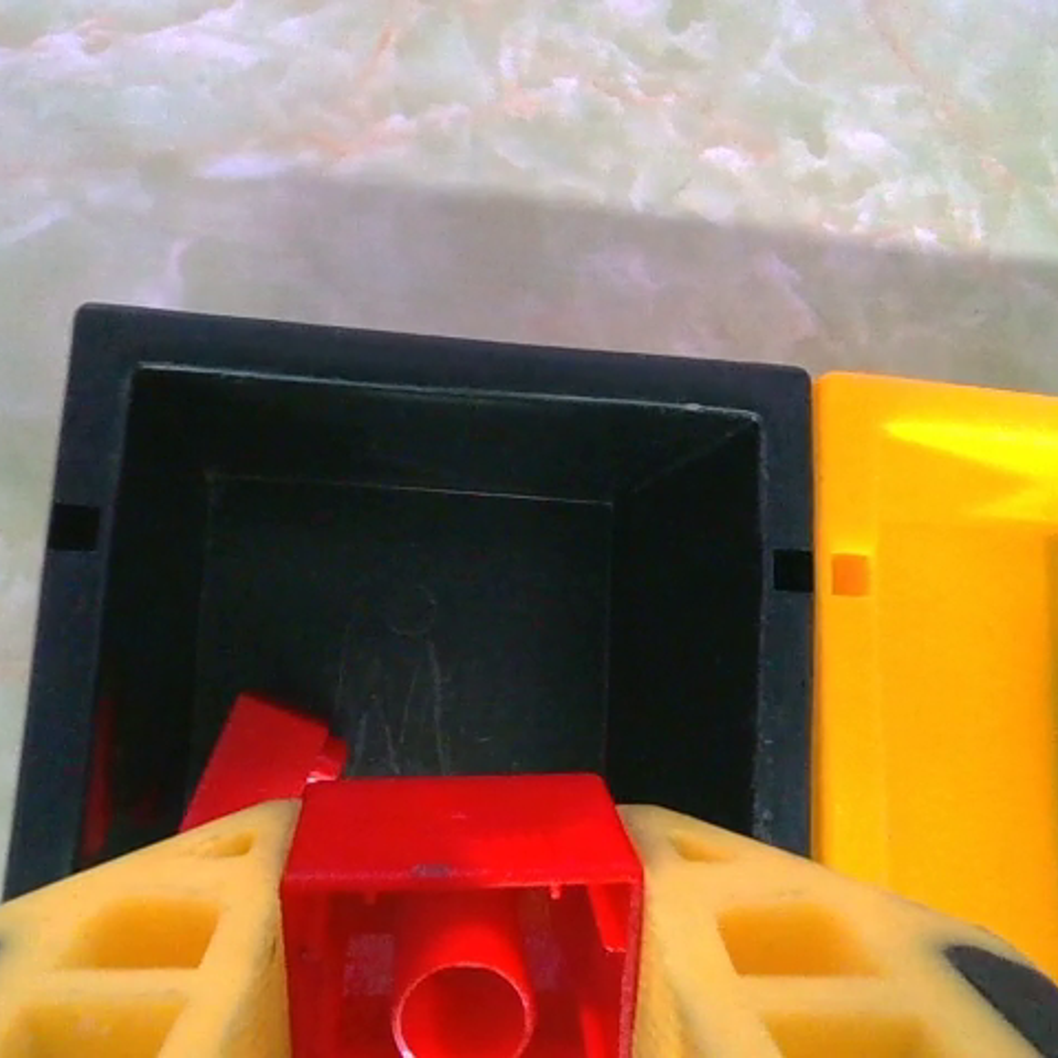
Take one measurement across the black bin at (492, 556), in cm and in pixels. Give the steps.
True span: about 11.9 cm
Opposite edges: (40, 600), (809, 612)
Span in pixels = sqrt((809 - 40)^2 + (612 - 600)^2) = 769 px
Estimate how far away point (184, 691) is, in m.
0.187
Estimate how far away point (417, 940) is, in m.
0.078
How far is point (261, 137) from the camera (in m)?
0.221
